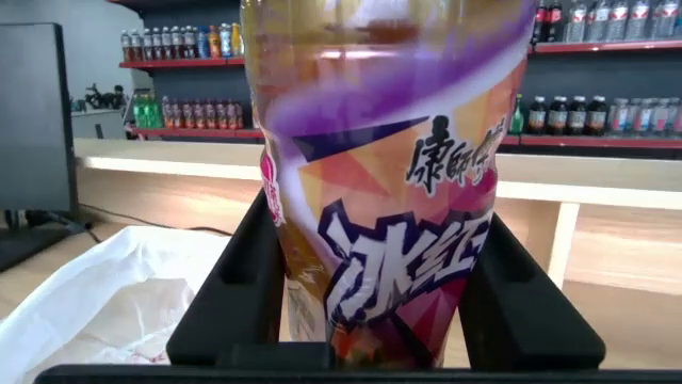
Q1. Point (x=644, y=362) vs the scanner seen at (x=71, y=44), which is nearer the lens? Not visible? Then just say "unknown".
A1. unknown

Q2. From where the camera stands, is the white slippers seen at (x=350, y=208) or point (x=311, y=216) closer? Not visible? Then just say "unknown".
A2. unknown

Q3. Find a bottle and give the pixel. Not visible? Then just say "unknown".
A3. (x=394, y=181)

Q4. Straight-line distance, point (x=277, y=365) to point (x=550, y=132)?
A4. The Euclidean distance from point (x=277, y=365) to point (x=550, y=132) measures 71.5 inches.

